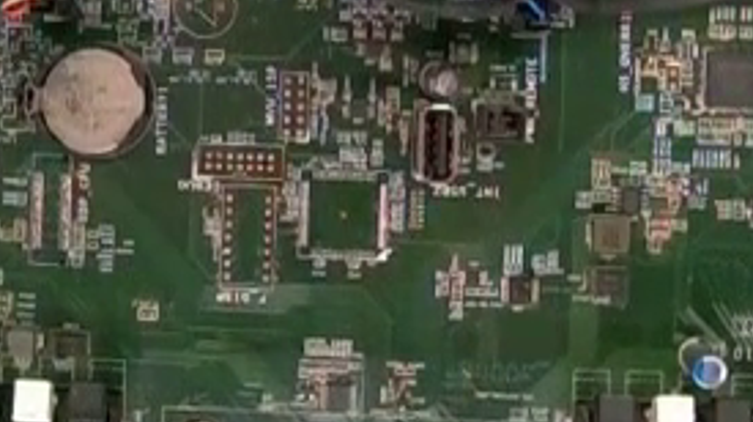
If the robot kept only the left half of the image, would the part of the green motherboard @ (510, 220) still be visible?
=> No
In a selfie-style mirrored version of this photo, is the round coin battery @ (94, 102) on the left side?
=> No
